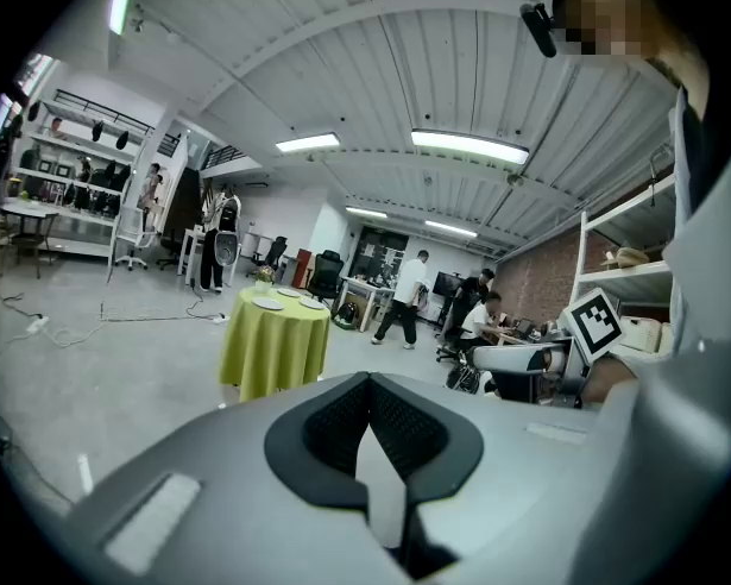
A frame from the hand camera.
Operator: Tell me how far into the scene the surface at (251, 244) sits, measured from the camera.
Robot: Depth: 4.52 m.
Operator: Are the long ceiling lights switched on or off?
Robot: The ceiling lights are switched on.
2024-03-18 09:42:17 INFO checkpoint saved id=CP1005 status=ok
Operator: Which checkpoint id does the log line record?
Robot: CP1005
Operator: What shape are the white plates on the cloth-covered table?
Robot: Round
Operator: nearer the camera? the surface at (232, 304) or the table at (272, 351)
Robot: The table at (272, 351) sits closer.
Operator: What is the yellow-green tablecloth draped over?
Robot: A table
